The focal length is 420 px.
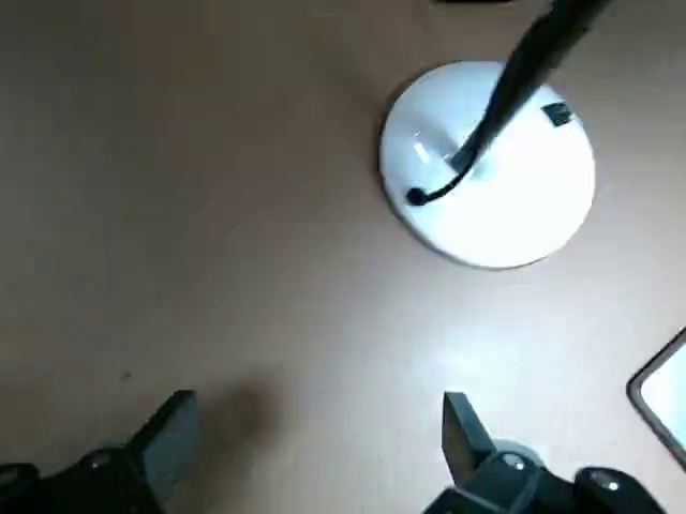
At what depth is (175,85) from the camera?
0.261 meters

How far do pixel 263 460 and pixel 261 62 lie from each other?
243 millimetres

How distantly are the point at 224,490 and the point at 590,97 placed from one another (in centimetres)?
34.5

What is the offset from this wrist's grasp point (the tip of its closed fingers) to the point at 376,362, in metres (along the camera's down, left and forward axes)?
(0.006, -0.026, 0.080)

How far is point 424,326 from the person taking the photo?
9.61 inches

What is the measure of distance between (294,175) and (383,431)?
15.8cm

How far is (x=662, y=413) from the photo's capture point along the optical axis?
24.4 centimetres

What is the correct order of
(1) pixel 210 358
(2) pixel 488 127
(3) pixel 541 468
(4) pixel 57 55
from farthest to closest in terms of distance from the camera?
(4) pixel 57 55
(1) pixel 210 358
(2) pixel 488 127
(3) pixel 541 468

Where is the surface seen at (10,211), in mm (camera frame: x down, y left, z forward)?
(-29, 189, 233)

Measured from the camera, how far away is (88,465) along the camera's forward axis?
0.309ft

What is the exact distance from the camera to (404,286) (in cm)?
24.8

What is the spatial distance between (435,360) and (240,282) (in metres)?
0.121

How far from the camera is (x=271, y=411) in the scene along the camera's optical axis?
22.5 centimetres

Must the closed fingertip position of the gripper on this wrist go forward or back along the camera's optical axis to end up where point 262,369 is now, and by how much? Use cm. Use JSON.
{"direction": "forward", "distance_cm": 7.3}

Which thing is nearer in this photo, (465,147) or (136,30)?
(465,147)

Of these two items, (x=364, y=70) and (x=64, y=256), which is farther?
(x=364, y=70)

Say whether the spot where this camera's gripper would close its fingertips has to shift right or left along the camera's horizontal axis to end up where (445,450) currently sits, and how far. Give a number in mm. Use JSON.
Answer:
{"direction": "right", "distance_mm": 41}

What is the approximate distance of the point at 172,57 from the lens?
265mm

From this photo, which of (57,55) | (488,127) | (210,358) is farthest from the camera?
(57,55)

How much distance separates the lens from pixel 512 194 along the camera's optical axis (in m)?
0.262

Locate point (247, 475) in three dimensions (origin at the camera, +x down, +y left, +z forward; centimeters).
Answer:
(11.2, 5.1, 21.7)

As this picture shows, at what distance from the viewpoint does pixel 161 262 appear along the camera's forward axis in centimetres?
23.5

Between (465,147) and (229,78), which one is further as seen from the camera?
(229,78)

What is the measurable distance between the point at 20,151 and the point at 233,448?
0.210 metres

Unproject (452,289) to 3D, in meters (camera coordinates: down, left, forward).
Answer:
(0.016, -0.065, 0.251)

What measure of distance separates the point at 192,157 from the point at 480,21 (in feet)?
0.740

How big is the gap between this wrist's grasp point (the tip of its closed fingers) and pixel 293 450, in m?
0.085
